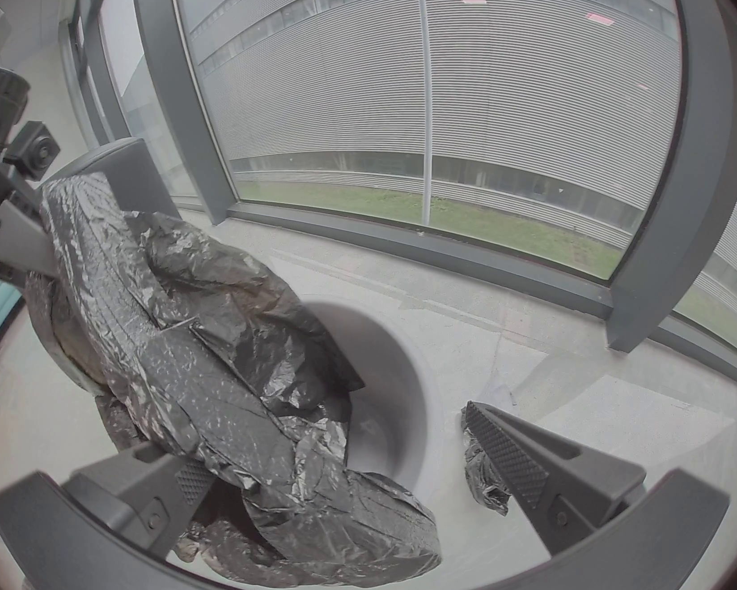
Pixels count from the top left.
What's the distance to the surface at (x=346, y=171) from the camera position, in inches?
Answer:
24.3
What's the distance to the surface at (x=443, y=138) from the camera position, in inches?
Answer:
17.3
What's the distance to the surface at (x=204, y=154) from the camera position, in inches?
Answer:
29.1
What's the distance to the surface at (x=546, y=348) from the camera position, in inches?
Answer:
15.8
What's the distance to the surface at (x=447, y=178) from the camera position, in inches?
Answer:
19.6
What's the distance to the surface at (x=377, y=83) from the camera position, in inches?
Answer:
16.1
